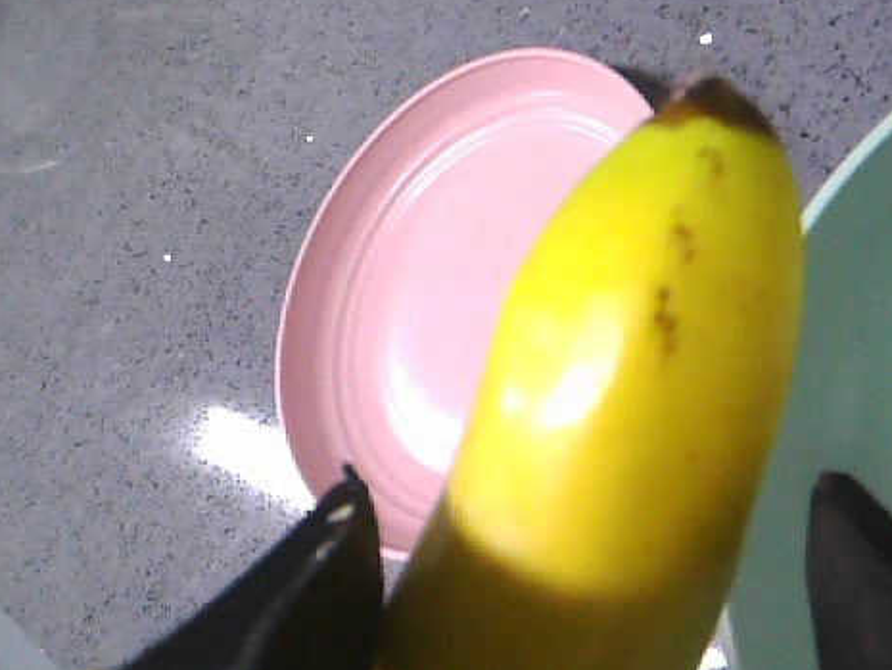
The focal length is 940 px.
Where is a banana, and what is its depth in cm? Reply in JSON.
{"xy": [559, 598], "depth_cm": 9.5}
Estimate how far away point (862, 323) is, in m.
0.218
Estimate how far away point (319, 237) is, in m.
0.414
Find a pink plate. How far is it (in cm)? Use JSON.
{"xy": [426, 225], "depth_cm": 40.8}
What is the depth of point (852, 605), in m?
0.094
